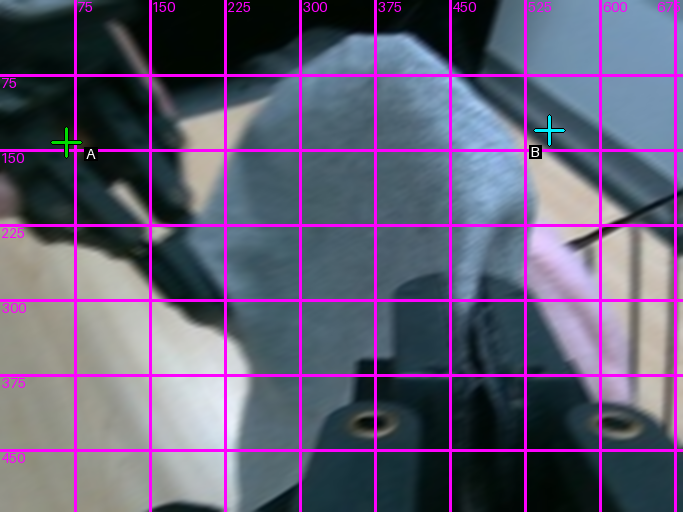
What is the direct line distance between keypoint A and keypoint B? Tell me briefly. About 166.2 cm, straight-line.
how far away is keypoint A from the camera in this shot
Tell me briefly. Looks like 22.8 cm.
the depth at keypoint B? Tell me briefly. I'd estimate 170.6 cm.
